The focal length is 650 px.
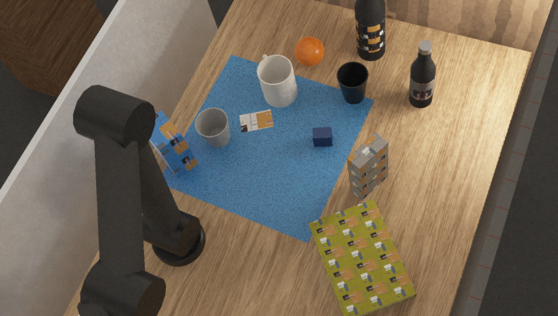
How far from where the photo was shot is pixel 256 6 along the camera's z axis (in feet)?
6.256

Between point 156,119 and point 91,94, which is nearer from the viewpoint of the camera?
point 91,94

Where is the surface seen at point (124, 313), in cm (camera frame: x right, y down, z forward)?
(-25.2, 25.4, 106.7)

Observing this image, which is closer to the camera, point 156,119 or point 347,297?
point 347,297

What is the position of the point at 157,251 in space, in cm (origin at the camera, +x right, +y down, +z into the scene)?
(-29.2, 22.5, 157.1)

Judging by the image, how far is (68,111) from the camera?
5.340 ft

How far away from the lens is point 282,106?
173.9cm

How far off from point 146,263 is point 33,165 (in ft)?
1.171

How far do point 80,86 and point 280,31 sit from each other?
1.882 ft

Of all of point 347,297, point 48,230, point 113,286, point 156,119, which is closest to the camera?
point 113,286

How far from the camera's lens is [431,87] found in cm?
160.8

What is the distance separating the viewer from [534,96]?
1.091 m

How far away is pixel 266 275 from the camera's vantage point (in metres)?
1.542

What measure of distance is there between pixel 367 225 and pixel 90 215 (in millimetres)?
817

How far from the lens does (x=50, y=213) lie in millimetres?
1688

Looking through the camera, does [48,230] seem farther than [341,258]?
Yes

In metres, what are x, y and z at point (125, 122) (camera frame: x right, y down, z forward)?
(-0.261, -0.060, 1.110)

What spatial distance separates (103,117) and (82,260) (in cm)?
89.9

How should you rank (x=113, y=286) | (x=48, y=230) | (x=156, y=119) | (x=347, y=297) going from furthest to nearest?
(x=48, y=230)
(x=156, y=119)
(x=347, y=297)
(x=113, y=286)

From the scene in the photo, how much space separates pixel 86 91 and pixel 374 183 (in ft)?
2.397

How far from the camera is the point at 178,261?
5.098ft

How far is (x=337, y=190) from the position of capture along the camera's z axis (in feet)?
5.289

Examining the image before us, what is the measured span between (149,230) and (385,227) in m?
0.547
